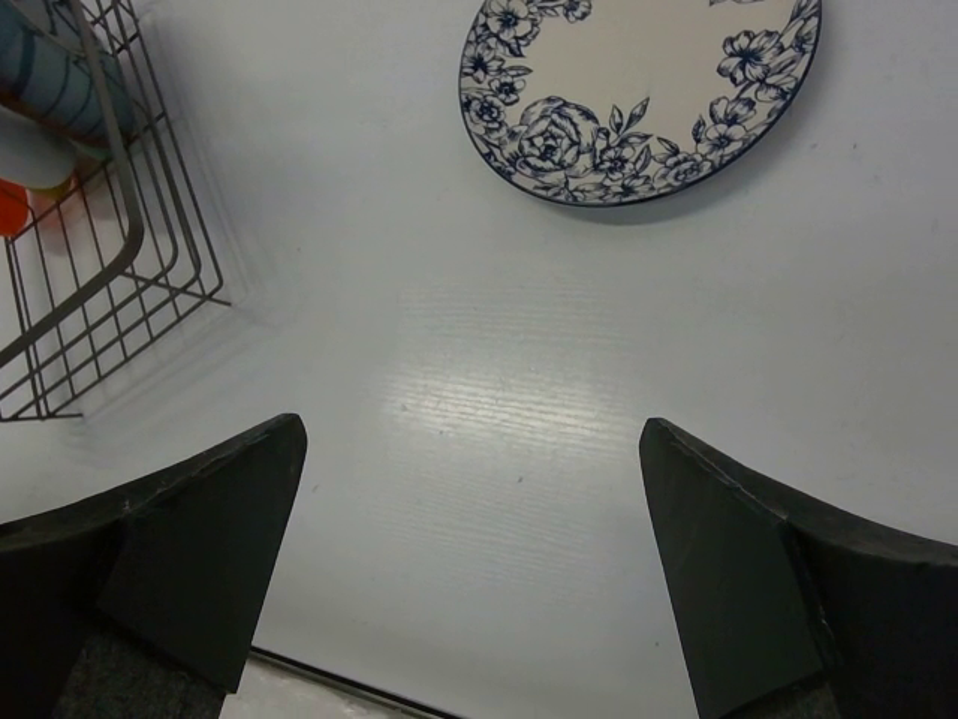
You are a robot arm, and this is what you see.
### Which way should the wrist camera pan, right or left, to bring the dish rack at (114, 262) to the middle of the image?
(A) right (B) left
B

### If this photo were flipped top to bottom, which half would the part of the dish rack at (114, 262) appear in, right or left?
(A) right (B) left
B

